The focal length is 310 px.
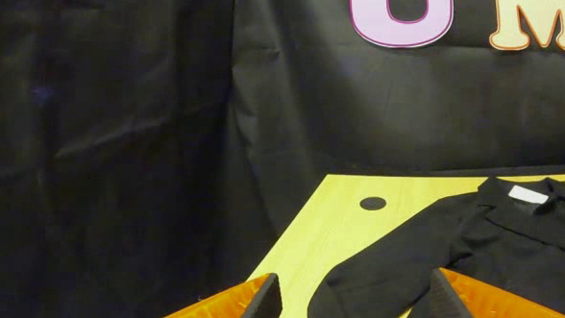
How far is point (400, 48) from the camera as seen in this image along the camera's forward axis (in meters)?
0.634

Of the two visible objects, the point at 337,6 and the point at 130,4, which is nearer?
the point at 130,4

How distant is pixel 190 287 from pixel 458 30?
933mm

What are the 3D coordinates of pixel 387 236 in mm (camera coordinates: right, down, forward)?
(150, 135, 418)

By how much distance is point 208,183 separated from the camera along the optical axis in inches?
28.73

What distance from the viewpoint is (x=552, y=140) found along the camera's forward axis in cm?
53.4

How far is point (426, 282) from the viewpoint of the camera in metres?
0.311

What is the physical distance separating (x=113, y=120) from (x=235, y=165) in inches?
16.05

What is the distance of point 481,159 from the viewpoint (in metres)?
0.635

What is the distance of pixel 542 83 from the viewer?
503 mm

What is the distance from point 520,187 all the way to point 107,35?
33.30 inches

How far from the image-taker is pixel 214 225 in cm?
74.8

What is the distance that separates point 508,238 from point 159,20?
763mm

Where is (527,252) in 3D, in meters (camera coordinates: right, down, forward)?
(0.318, 0.160, 0.296)

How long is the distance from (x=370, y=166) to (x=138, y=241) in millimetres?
589

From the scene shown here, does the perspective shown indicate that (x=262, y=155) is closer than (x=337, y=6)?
No

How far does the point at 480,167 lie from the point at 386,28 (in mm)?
466

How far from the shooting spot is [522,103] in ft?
1.786

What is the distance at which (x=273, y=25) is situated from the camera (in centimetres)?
77.6

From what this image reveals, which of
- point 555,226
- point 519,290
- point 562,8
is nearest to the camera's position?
point 519,290

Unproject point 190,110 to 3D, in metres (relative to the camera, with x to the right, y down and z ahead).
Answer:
(-0.211, -0.116, 0.658)

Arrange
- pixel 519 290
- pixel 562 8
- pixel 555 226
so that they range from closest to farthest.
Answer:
pixel 519 290 → pixel 555 226 → pixel 562 8
